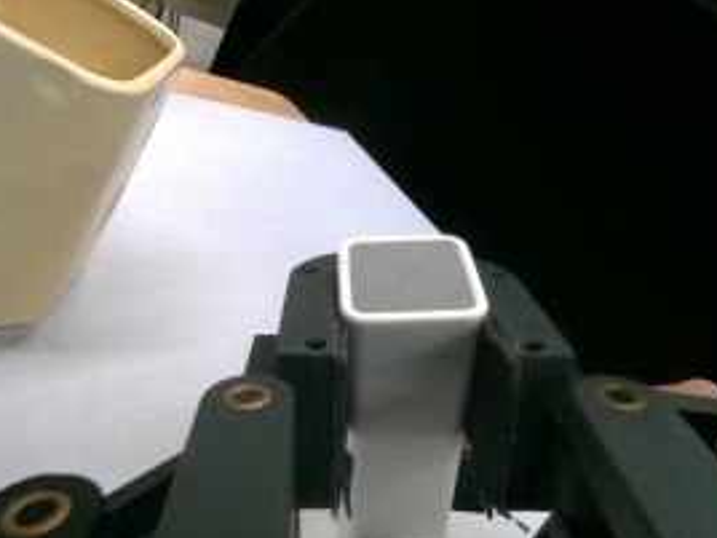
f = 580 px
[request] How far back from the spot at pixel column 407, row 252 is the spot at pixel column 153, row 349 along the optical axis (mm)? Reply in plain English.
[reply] Estimated 144 millimeters.
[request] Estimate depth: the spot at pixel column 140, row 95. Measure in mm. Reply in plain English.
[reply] Somewhere near 166 millimeters.
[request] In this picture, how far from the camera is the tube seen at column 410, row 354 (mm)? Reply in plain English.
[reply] That's 89 millimeters.
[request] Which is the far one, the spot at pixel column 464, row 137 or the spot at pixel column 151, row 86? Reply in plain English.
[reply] That would be the spot at pixel column 464, row 137.
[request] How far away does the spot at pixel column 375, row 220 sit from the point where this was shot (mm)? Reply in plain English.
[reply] The spot at pixel column 375, row 220 sits about 497 millimeters away.
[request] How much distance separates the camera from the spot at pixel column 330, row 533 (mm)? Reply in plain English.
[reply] Looks like 229 millimeters.
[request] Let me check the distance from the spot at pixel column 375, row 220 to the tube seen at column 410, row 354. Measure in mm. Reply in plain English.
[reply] Roughly 412 millimeters.
